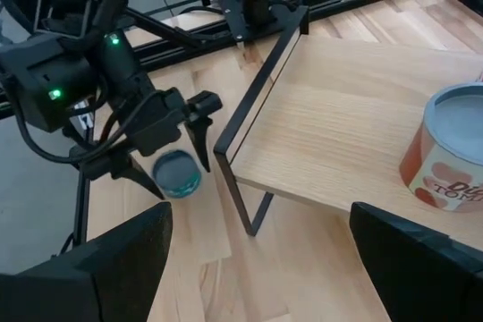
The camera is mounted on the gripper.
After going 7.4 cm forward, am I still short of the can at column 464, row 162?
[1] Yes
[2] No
[2] No
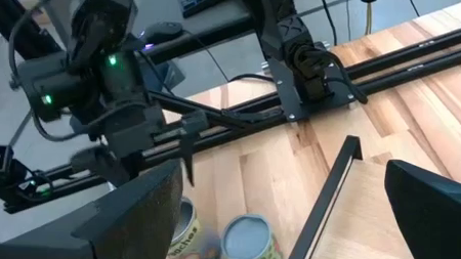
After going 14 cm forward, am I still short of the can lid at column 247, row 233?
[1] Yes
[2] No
[1] Yes
